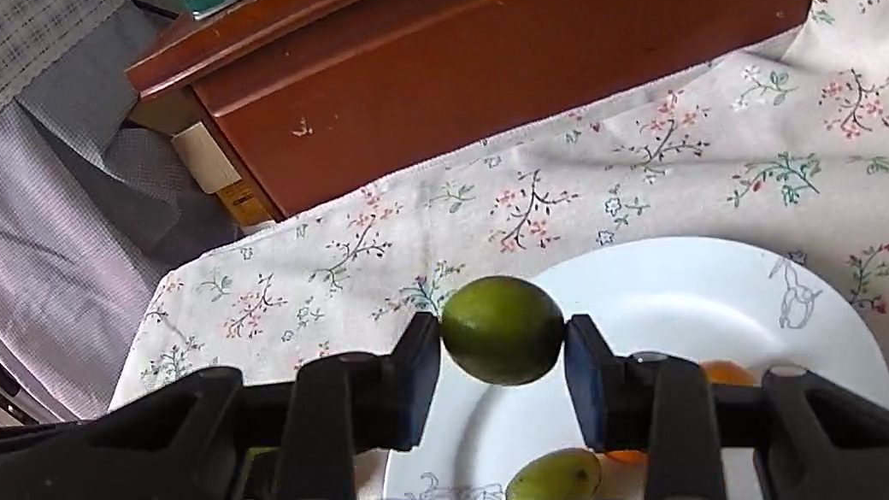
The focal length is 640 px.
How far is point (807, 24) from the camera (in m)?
0.357
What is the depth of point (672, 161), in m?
0.350
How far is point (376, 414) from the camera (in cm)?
9.6
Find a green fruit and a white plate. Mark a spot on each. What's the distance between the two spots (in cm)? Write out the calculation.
Green fruit: at (499, 327), depth ~ 13.7 cm
White plate: at (685, 297), depth ~ 27.0 cm
Gap across the image ~ 8.5 cm
Depth gap = 27.0 - 13.7 = 13.3 cm
Straight-line distance = sqrt(gap across the image**2 + depth gap**2) = sqrt(8.5**2 + 13.3**2) = 15.8 cm
